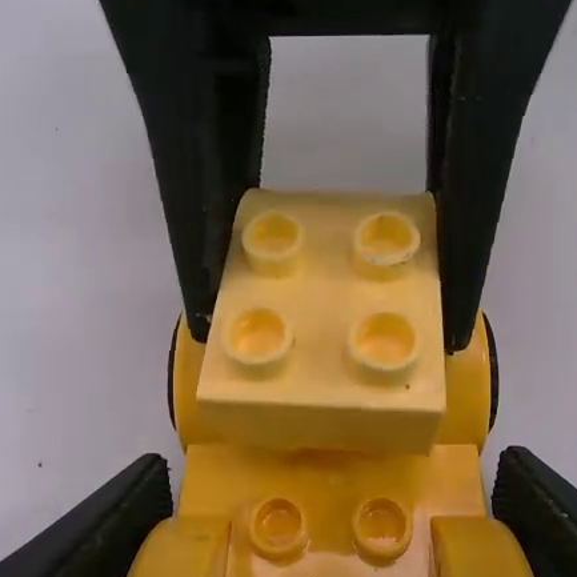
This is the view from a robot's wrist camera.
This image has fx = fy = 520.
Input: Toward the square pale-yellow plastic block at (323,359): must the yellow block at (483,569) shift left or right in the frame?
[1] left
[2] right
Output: 1
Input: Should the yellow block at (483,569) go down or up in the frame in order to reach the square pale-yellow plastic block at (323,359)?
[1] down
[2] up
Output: 2
